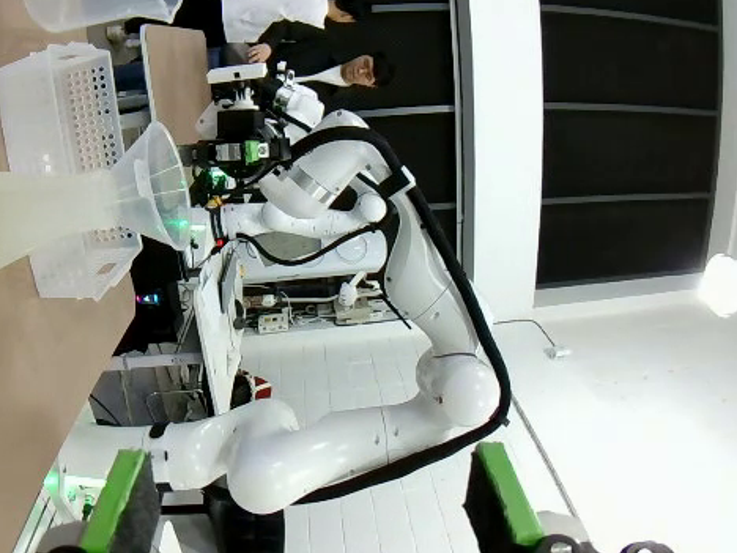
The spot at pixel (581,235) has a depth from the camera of 5.2 meters.
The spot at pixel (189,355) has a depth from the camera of 2.0 meters.
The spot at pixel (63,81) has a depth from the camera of 0.7 meters.
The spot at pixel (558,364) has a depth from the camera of 4.5 meters.
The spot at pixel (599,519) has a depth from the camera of 3.1 meters.
